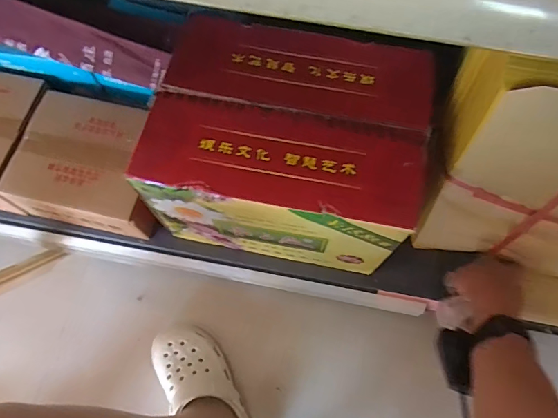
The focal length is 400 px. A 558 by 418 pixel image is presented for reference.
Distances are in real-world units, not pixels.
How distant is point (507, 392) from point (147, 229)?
49.5 cm

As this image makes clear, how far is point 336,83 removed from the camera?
1.572ft

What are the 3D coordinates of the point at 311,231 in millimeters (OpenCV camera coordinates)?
(38, 26, 461)

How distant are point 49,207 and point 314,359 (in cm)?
49.1

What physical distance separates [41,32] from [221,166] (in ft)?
1.19

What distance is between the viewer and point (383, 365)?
2.185ft

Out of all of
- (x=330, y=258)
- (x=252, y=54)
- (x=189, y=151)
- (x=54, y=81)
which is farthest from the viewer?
(x=54, y=81)

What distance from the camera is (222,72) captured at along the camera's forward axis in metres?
0.48

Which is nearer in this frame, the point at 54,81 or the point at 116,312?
the point at 54,81

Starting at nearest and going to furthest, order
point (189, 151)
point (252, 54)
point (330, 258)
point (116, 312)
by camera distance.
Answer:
point (189, 151) < point (252, 54) < point (330, 258) < point (116, 312)

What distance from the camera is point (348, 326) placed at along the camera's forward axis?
0.70m

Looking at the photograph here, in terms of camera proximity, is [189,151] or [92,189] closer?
[189,151]

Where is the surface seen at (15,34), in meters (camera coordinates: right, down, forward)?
(-0.384, -0.255, 0.589)

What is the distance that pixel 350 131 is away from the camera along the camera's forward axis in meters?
0.45

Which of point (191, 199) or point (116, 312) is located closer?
point (191, 199)

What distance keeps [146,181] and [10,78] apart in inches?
15.79

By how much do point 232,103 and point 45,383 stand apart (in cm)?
58.0

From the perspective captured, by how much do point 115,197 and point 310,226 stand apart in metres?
0.31

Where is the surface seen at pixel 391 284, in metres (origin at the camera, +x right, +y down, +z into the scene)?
(0.196, 0.131, 0.686)

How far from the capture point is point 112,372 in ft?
2.32

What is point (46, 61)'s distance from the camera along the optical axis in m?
0.62

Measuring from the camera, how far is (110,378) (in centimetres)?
70.5

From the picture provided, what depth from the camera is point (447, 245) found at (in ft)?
1.85
